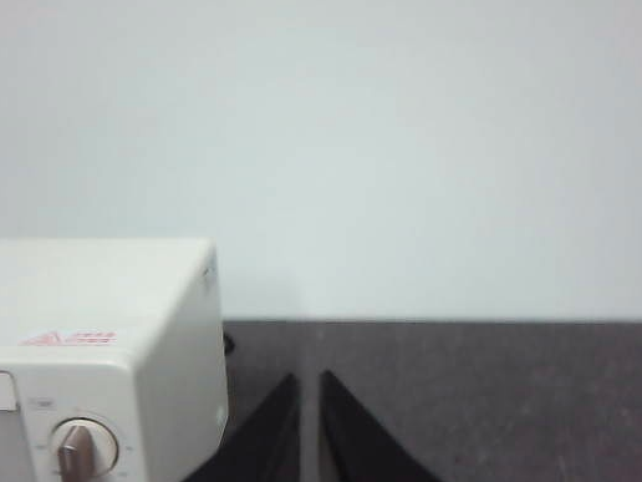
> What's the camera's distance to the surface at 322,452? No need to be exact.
11 centimeters.
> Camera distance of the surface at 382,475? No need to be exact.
8 centimeters.
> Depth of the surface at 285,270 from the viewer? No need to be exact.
77 centimeters.
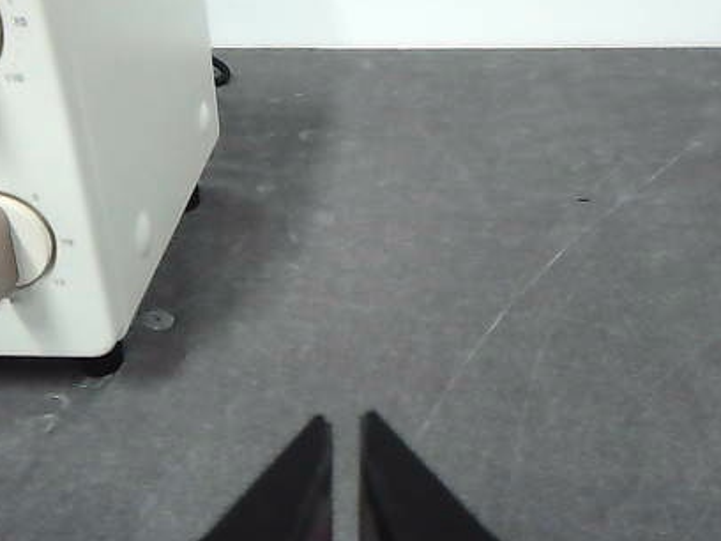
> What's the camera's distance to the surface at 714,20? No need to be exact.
68 centimeters.
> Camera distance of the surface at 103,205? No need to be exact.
27 centimeters.
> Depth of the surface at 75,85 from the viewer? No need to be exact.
25 centimeters.
